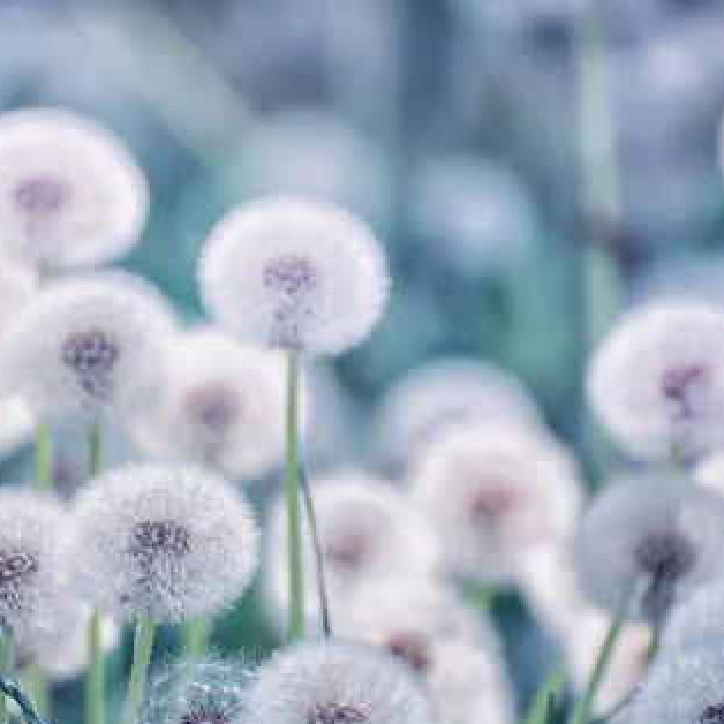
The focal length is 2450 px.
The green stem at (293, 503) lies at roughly 22.5 in from the camera.
